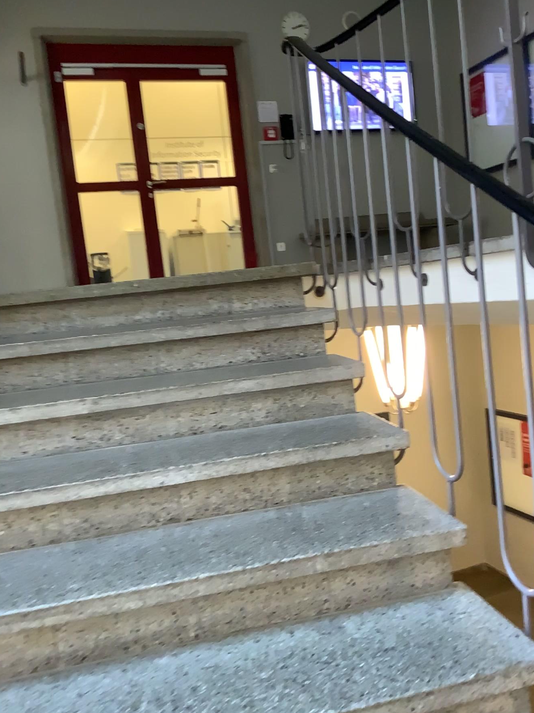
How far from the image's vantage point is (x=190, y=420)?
200 cm

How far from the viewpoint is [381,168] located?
7.26 ft

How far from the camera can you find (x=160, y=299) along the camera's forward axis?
2531 millimetres

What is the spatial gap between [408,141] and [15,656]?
1518 millimetres

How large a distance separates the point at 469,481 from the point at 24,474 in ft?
3.67

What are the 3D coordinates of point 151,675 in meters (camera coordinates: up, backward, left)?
(-0.65, -1.33, 0.24)

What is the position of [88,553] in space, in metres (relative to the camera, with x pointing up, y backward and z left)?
(-0.47, -1.55, 0.43)

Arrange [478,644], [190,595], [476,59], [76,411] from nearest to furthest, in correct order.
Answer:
1. [478,644]
2. [190,595]
3. [76,411]
4. [476,59]

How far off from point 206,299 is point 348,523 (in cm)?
123

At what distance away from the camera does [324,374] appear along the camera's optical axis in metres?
2.06

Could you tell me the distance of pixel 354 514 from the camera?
165 centimetres

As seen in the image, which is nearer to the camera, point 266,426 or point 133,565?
point 133,565

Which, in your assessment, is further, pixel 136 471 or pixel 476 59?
pixel 476 59

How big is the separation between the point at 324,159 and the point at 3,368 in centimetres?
137

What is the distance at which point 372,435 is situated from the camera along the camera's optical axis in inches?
72.1

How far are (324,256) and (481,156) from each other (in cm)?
71

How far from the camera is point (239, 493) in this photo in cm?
175

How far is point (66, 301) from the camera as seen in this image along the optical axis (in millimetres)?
2486

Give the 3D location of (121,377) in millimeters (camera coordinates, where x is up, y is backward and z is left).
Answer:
(-69, -2104, 475)

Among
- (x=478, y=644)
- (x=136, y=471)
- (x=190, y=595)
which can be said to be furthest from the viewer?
(x=136, y=471)

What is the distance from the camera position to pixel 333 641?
1378 millimetres

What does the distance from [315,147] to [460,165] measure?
92 cm
